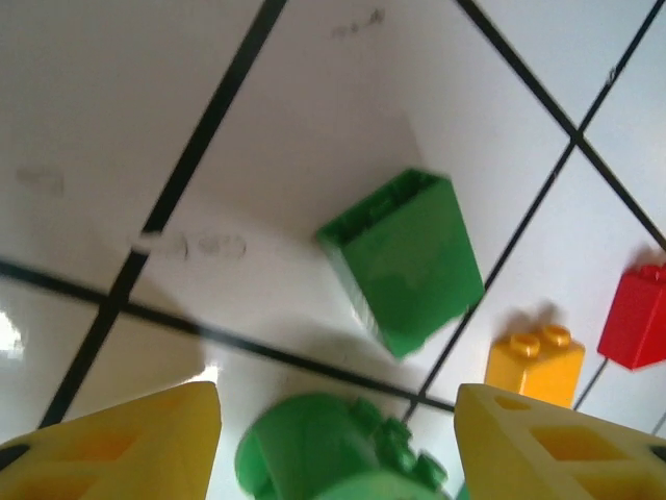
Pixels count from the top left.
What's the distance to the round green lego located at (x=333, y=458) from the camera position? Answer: Looks like 3.8 in.
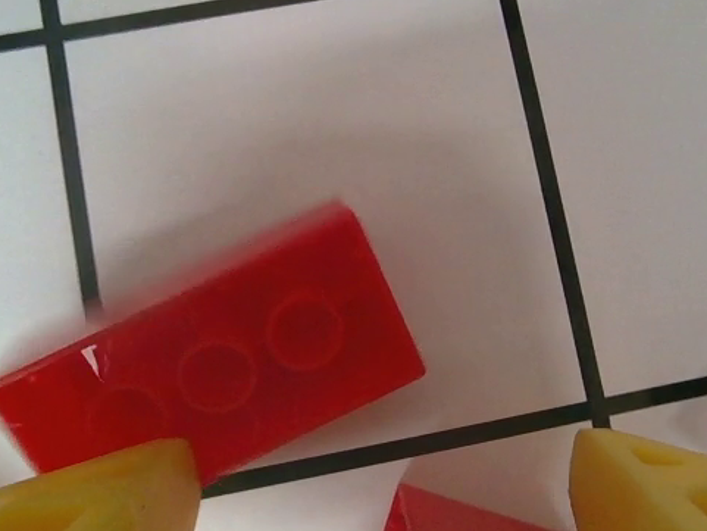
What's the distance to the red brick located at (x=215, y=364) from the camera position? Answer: Looks like 3.9 in.
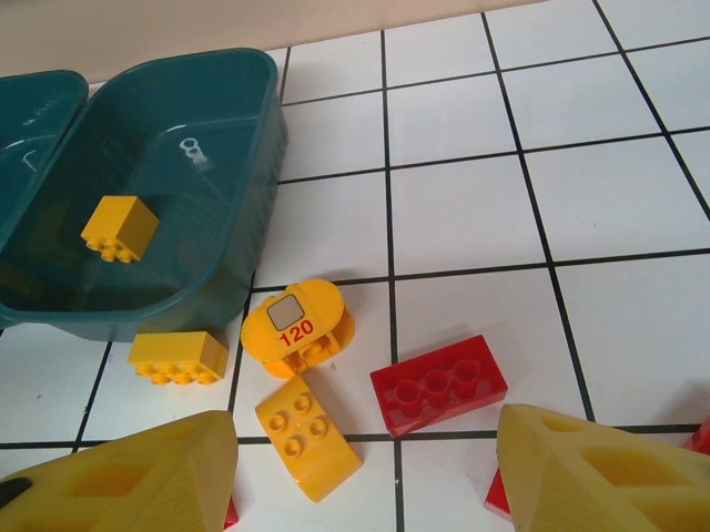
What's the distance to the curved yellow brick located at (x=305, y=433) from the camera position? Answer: Looks like 9.0 in.
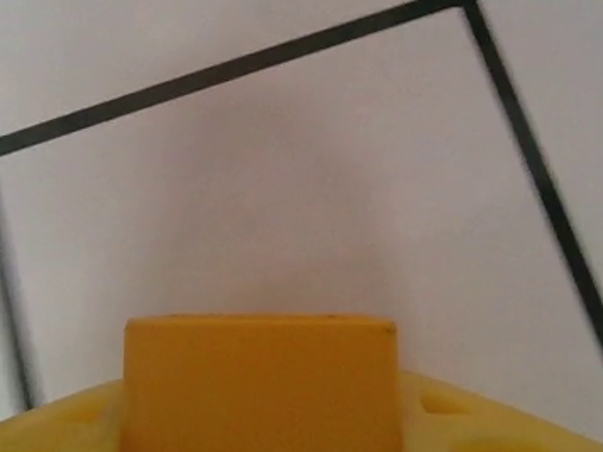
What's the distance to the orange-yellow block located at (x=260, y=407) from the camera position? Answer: Looks like 3.1 in.
